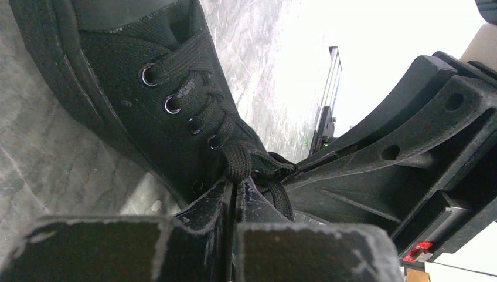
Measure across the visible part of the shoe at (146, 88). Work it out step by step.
Real size ≈ 7.0 cm
Opposite edges: (85, 125), (214, 49)
Size in pixels = sqrt((214 - 85)^2 + (125 - 49)^2) = 150 px
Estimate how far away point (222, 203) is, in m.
0.09
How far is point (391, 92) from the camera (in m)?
0.14
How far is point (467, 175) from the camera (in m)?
0.12
